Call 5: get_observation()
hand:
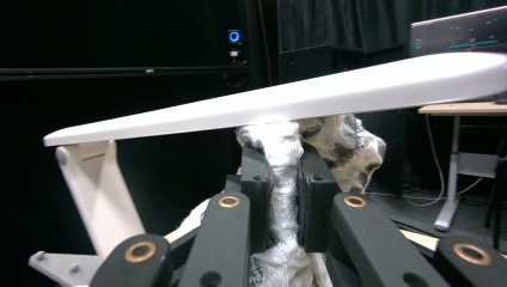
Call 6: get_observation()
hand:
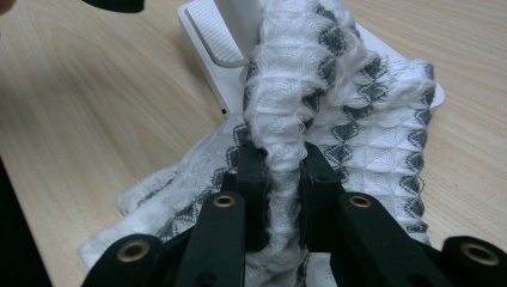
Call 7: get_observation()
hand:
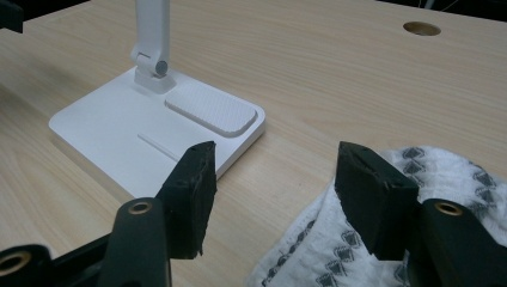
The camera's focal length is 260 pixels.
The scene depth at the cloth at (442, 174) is 14.0 centimeters.
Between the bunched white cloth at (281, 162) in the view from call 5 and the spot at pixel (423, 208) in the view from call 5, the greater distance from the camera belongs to the spot at pixel (423, 208) in the view from call 5.
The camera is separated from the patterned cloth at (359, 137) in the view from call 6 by 10.4 centimeters.
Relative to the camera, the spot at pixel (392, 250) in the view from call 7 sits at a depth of 7.1 centimeters.
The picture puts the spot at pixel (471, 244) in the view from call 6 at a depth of 5.6 centimeters.
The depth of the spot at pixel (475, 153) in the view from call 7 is 21.2 centimeters.
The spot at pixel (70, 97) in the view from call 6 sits 17.6 centimeters from the camera.
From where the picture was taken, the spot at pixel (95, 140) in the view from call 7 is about 21.3 centimeters away.
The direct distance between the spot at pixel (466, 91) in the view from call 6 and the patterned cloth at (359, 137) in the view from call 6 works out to 11.8 centimeters.
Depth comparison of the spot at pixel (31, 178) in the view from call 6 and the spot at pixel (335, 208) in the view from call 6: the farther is the spot at pixel (31, 178) in the view from call 6.
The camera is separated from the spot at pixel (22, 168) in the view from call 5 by 93.3 centimeters.
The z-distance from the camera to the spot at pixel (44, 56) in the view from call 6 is 20.5 centimeters.
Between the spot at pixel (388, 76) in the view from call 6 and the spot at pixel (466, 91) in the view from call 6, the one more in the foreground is the spot at pixel (388, 76) in the view from call 6.
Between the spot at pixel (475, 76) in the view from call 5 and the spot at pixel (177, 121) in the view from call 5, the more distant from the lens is the spot at pixel (177, 121) in the view from call 5.
